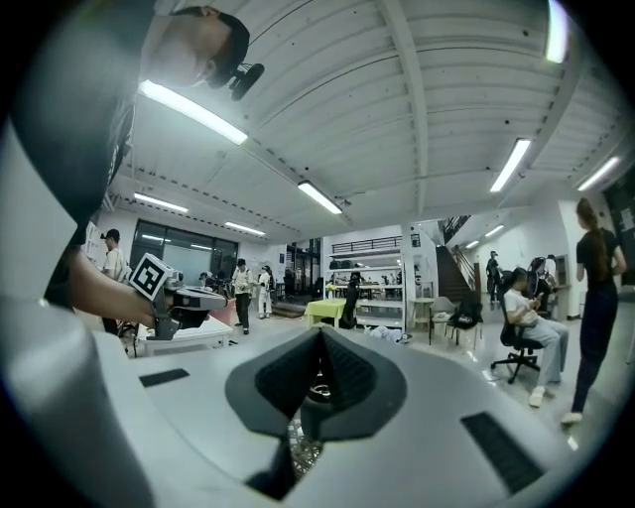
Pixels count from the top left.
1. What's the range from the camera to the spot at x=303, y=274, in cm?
About 557.9 cm.
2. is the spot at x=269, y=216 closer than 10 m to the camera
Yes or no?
Yes.
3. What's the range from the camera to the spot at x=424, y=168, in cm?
About 171.5 cm.
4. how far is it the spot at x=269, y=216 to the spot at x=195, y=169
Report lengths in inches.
About 86.0 in.
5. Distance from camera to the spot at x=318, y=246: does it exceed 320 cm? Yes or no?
Yes.
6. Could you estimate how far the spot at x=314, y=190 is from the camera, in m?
About 2.160 m.
